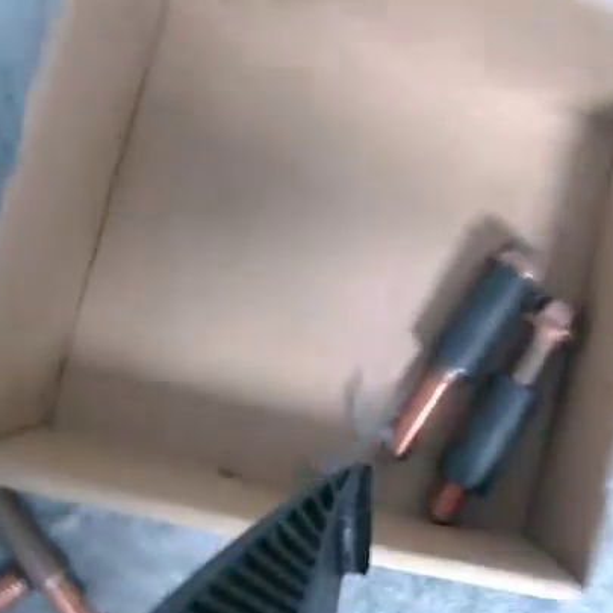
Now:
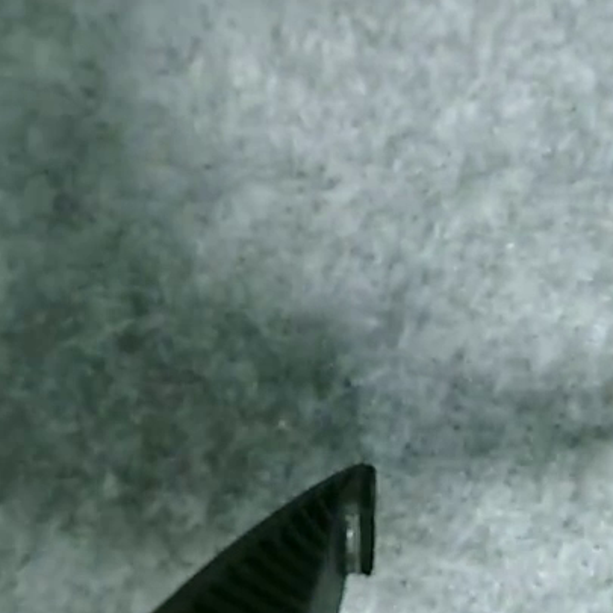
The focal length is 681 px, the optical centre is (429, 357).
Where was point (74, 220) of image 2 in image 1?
out of view
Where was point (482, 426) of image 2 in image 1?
out of view
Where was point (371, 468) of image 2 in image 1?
on the gripper
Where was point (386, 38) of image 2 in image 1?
out of view
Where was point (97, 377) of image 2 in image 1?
out of view
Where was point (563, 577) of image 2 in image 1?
out of view
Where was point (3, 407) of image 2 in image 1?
out of view
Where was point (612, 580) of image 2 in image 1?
out of view
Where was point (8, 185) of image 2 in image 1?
out of view
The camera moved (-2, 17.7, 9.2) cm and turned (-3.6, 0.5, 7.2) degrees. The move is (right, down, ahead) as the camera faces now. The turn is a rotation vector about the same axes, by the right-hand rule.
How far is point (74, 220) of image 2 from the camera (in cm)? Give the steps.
In image 1: out of view, so can't triangulate
Estimated depth ~ 12.0 cm
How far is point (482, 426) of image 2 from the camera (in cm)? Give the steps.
In image 1: out of view, so can't triangulate
Estimated depth ~ 13.1 cm
